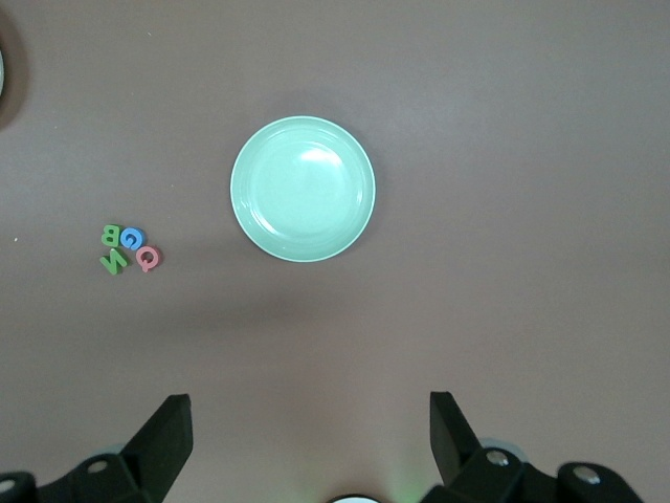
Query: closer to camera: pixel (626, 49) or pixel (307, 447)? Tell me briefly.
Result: Looking at pixel (626, 49) and pixel (307, 447), the camera sits closer to pixel (626, 49).
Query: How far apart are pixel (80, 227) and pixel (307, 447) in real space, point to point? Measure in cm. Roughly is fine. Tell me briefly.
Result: The actual distance between pixel (80, 227) and pixel (307, 447) is close to 49 centimetres.
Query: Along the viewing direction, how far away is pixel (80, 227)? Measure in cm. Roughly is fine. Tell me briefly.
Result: Relative to the camera, pixel (80, 227) sits at a depth of 59 centimetres.
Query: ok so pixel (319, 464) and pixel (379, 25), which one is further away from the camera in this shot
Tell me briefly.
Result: Of pixel (319, 464) and pixel (379, 25), the more distant from the viewpoint is pixel (319, 464).
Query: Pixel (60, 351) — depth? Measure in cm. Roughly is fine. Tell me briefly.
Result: The distance between the lens and pixel (60, 351) is 63 centimetres.
